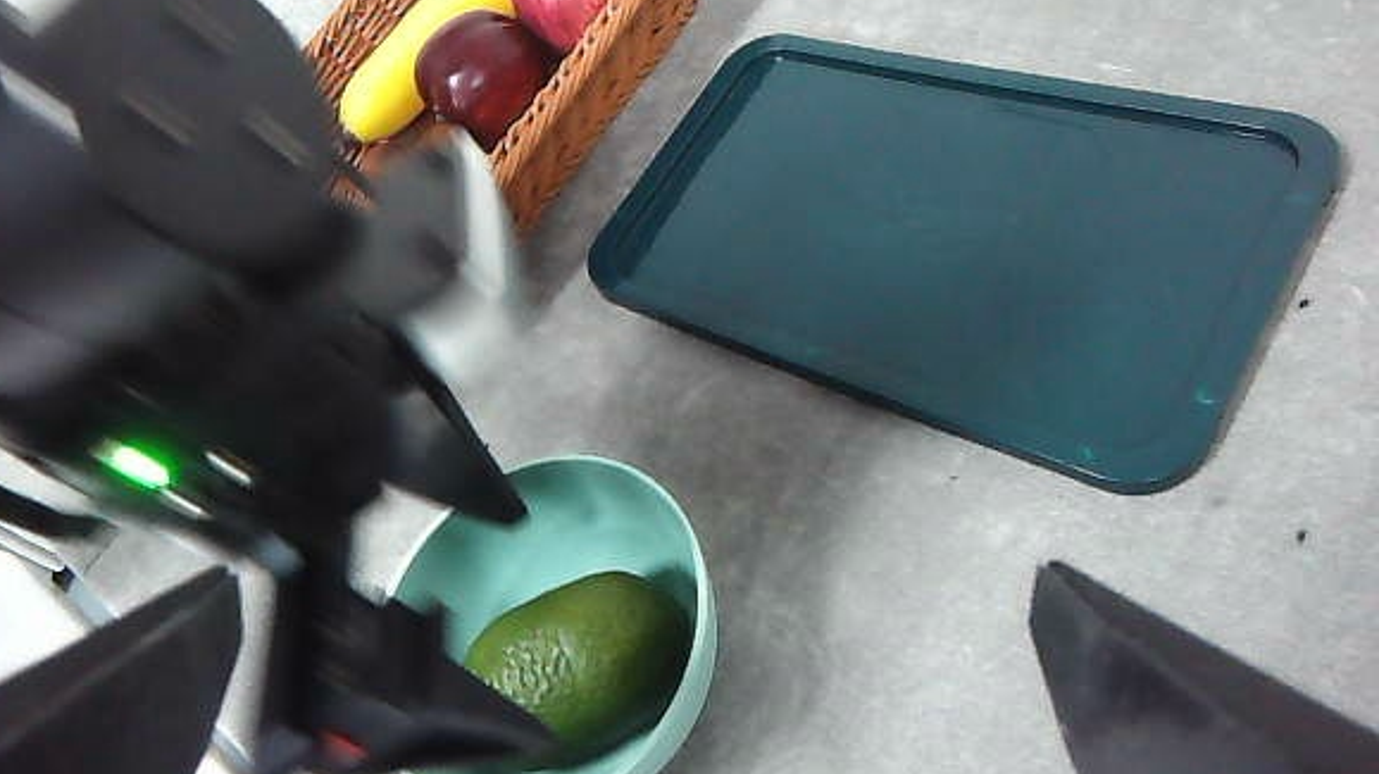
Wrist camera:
What distance is the bowl from the camera at (inches)? Leave out the unit.
Answer:
15.0
I'd like the real length of the dark teal tray, please. Measure in inches. Leave out the unit.
Answer:
10.6
